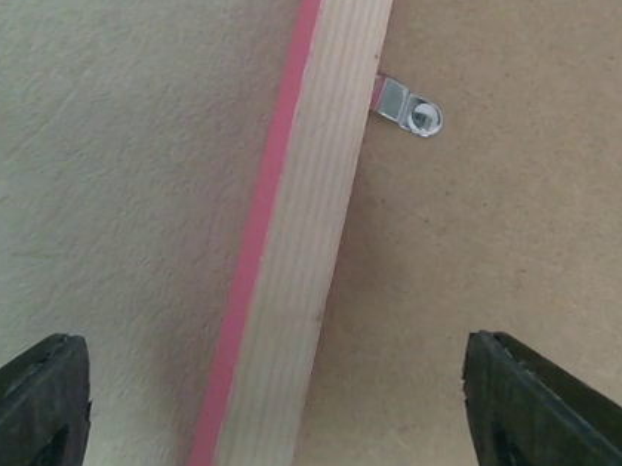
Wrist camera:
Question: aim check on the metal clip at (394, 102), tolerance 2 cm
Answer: No

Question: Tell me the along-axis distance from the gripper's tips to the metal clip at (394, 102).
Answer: Something like 4.2 cm.

